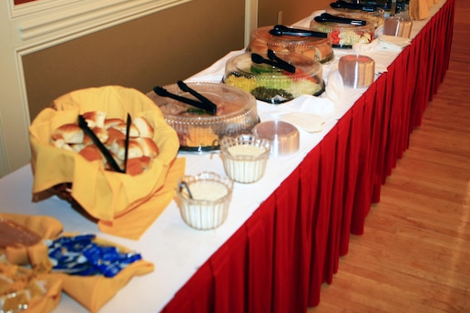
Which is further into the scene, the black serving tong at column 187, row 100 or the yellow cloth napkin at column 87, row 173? black serving tong
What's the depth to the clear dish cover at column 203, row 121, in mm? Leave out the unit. 2553
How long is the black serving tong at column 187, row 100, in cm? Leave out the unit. 20.9
